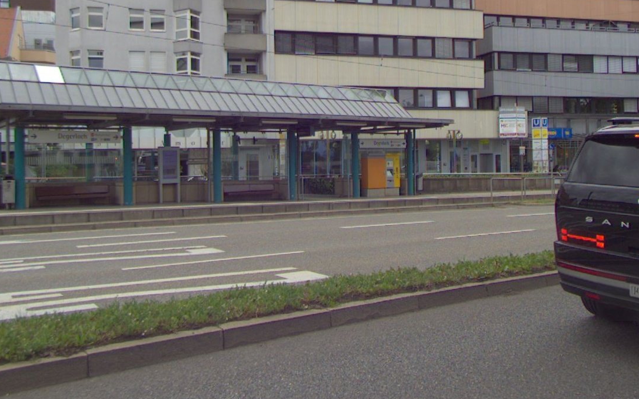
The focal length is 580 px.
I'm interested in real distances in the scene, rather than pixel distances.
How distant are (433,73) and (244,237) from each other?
119ft

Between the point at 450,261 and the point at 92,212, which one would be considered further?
the point at 92,212

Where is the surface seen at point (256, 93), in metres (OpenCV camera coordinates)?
(-2.72, -4.42, 24.69)

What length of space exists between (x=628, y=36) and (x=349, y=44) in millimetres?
30153

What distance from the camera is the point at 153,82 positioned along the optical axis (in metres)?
22.1

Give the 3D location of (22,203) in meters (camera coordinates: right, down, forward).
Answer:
(-9.40, 0.14, 17.95)

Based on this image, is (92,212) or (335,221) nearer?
(335,221)

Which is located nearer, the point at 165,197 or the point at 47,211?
the point at 47,211

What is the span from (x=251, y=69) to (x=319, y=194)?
2164cm

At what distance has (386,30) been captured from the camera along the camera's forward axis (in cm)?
4356

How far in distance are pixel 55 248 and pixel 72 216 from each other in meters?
6.98

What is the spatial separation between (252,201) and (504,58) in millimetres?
38814

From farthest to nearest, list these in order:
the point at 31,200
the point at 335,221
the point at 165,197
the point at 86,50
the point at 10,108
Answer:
1. the point at 86,50
2. the point at 165,197
3. the point at 31,200
4. the point at 10,108
5. the point at 335,221

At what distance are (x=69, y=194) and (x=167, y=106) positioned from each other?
468 cm

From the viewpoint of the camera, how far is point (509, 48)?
52.3 metres

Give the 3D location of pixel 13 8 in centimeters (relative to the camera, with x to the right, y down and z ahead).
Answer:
(-3228, -1930, 5806)

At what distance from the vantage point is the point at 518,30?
52140mm

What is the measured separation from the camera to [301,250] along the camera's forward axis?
31.3 ft

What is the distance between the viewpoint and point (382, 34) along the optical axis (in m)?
43.8

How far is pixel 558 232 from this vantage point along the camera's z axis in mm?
4586

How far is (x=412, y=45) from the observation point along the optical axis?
44775mm

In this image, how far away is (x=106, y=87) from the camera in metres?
20.7

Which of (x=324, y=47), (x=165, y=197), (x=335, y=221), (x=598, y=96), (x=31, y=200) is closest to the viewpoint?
(x=335, y=221)
